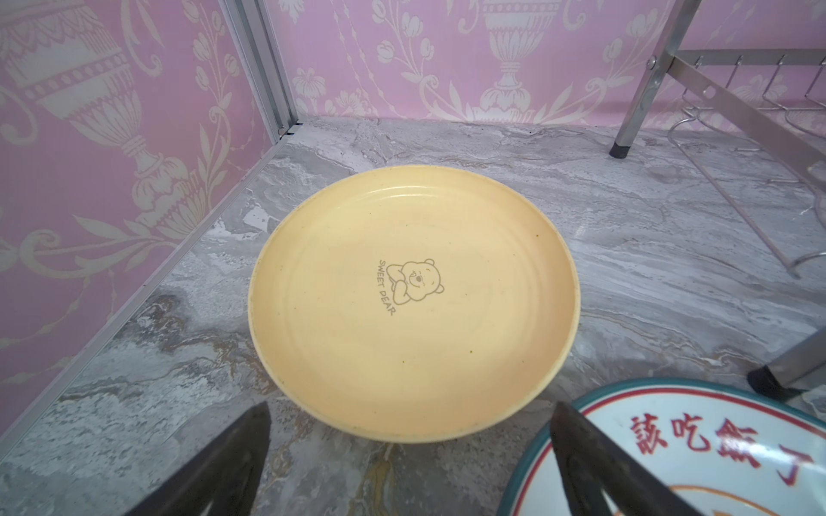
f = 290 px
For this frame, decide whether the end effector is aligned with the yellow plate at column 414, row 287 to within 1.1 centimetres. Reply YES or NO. NO.
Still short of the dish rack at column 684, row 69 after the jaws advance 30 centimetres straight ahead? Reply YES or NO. NO.
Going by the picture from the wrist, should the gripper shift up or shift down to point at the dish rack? Move up in the image.
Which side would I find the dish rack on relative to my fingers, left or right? I'm going with right.
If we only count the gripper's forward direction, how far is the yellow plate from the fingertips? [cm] Around 10.7 centimetres to go.
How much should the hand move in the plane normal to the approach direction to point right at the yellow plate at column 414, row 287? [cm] Move the gripper 0.5 centimetres right and 2.2 centimetres down.
